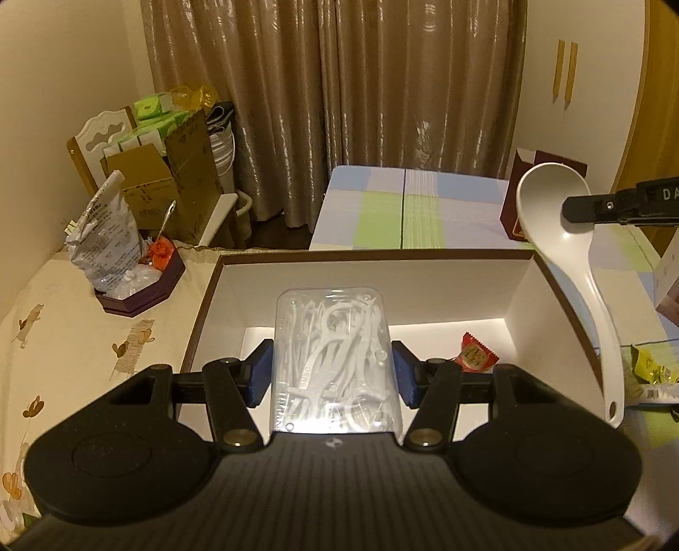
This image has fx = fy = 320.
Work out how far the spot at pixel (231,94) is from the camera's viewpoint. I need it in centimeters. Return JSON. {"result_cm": 130.3}
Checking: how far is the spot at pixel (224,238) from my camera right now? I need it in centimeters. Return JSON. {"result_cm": 122.1}
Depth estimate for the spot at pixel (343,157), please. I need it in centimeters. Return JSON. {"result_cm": 145.0}
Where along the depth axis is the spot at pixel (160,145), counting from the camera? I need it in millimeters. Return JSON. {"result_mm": 781}
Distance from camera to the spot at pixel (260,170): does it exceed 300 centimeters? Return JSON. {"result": false}
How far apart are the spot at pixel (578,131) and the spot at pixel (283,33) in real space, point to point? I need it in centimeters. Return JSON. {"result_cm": 121.1}
